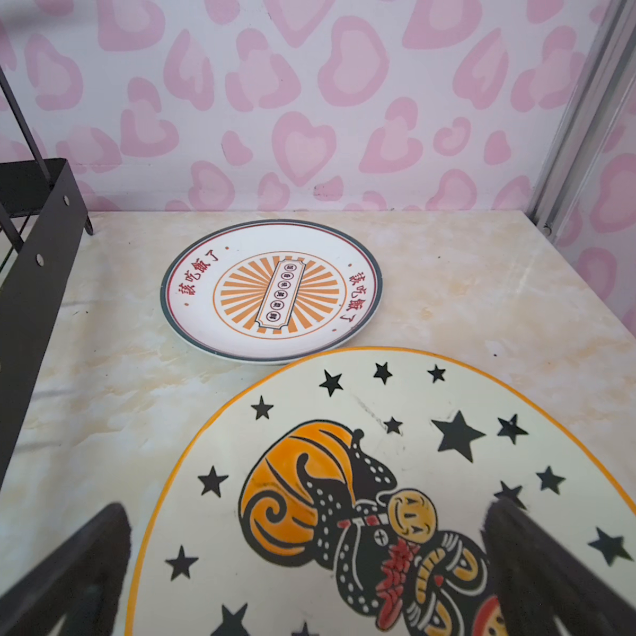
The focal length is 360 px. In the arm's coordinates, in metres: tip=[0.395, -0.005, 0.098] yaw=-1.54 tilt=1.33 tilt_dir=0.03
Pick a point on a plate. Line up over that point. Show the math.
Plate: pixel (270, 292)
Where the gripper would land: (305, 609)
Offset right in the image ≈ -0.026 m
Offset up in the image ≈ 0.203 m
Image right, in the arm's axes = (cos(yaw), sin(yaw)) = (cos(-1.54), sin(-1.54)) = (0.031, -1.000)
Image up, in the arm's axes = (-sin(yaw), cos(yaw)) = (1.000, 0.031)
Move = offset right × image right + offset up × image up = -0.026 × (0.031, -1.000) + 0.203 × (1.000, 0.031) = (0.202, 0.032) m
Goal = tip + move = (0.395, -0.005) + (0.202, 0.032) = (0.597, 0.027) m
Length of the move = √(0.202² + 0.032²) = 0.205 m
Already lined up (within 0.02 m)? 0.205 ≥ 0.02, so no
